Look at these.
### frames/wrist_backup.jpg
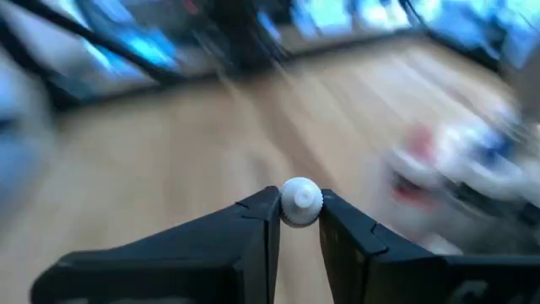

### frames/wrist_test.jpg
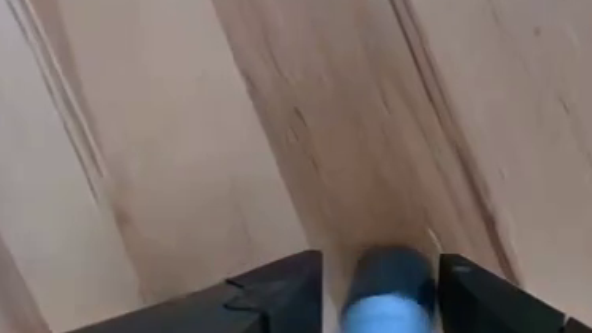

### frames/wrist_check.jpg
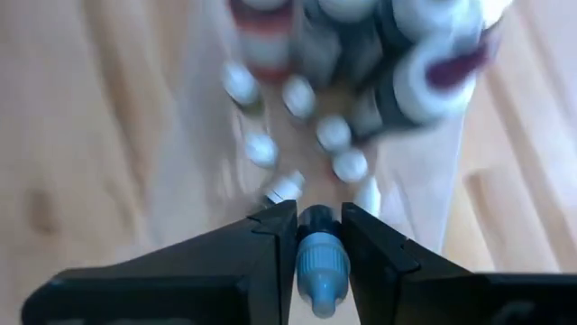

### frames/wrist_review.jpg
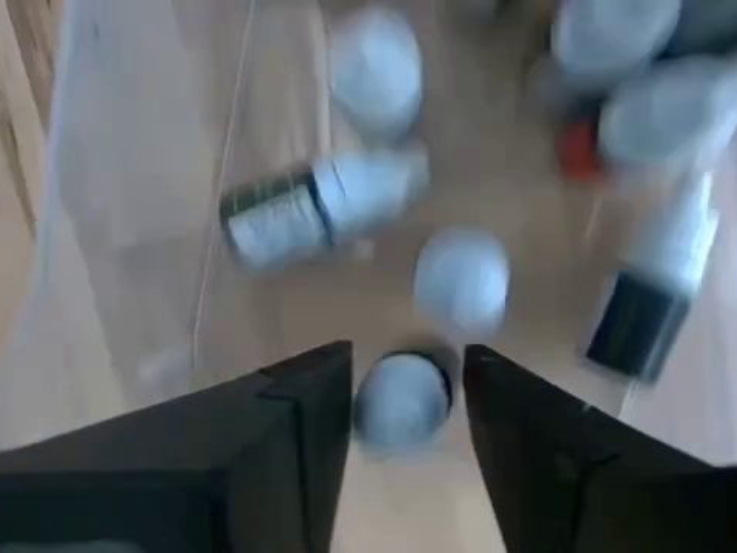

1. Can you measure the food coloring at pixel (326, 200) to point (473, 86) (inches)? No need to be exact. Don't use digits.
two inches
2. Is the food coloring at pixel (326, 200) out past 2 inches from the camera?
yep
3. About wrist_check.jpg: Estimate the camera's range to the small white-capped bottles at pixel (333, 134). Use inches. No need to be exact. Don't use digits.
six inches
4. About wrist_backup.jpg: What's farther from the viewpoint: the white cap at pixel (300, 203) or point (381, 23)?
point (381, 23)
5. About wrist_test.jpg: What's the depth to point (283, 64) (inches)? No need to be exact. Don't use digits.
four inches
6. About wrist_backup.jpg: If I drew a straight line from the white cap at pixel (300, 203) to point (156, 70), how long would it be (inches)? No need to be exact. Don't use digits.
nineteen inches
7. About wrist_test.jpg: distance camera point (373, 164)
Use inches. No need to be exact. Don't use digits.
four inches
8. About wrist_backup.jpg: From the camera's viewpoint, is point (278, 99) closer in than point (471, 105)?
nope
